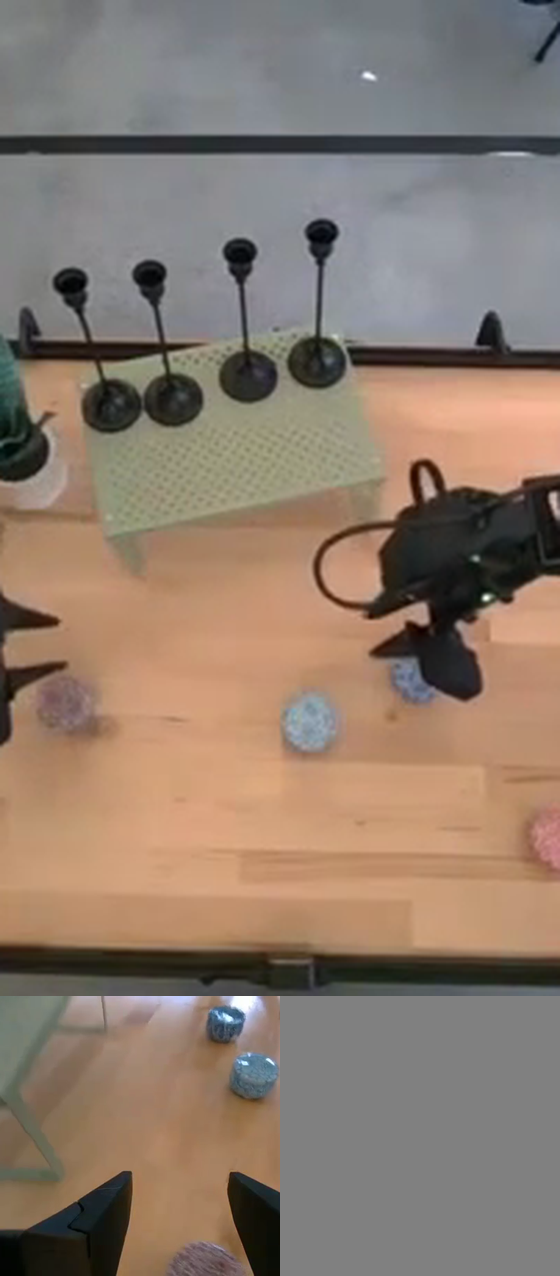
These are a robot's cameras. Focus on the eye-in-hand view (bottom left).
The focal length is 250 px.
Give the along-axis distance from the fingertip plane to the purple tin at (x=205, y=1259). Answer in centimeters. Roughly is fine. approximately 7 cm
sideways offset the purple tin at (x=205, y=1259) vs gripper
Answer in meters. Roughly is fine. 0.03 m right
